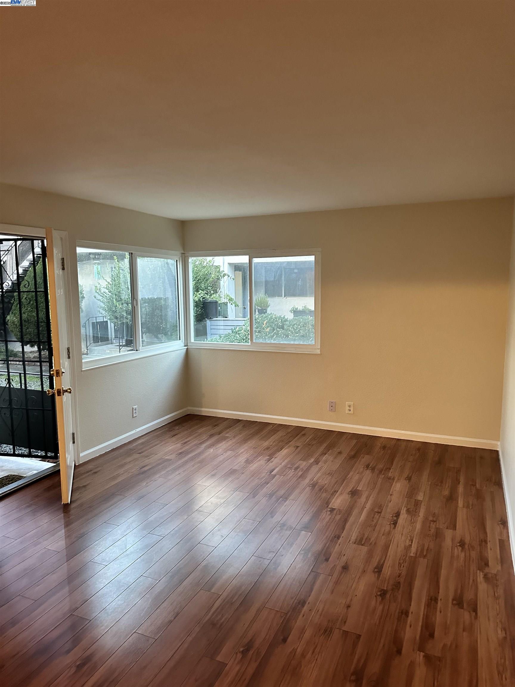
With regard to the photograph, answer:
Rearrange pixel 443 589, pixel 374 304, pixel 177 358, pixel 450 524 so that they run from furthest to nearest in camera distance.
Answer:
pixel 177 358
pixel 374 304
pixel 450 524
pixel 443 589

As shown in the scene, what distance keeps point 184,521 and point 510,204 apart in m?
3.94

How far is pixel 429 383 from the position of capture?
4723mm

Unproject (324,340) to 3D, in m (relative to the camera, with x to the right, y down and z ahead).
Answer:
(0.75, -0.03, 5.17)

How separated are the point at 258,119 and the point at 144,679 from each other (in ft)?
8.25

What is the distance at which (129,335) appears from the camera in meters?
4.96

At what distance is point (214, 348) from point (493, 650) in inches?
168

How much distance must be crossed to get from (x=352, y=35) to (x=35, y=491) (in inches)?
149

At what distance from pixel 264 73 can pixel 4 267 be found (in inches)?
150

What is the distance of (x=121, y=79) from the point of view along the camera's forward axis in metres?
1.75

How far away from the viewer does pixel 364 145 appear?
8.55 ft

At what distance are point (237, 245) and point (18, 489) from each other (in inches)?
133

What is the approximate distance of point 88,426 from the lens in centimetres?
439

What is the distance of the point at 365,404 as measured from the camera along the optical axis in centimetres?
505

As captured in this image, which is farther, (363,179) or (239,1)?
(363,179)

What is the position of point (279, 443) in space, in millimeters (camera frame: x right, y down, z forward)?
(234, 1051, 4883)

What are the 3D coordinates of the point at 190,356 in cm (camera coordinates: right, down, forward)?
(-86, 17, 596)

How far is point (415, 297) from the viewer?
185 inches

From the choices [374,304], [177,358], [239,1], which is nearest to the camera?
[239,1]

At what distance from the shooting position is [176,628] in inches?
87.2

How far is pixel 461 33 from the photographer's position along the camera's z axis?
1.44 metres

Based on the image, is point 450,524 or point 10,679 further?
point 450,524

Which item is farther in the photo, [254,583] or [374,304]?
[374,304]
